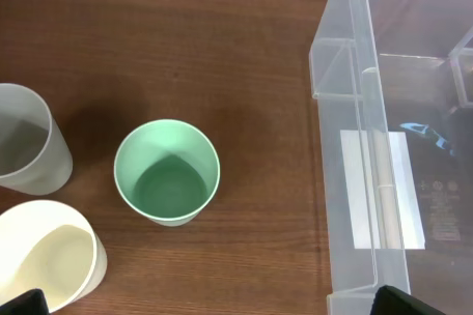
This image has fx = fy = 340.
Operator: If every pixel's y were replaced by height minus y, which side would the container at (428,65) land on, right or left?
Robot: right
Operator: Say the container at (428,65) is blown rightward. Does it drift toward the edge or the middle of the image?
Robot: the edge
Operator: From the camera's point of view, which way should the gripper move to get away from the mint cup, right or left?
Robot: right
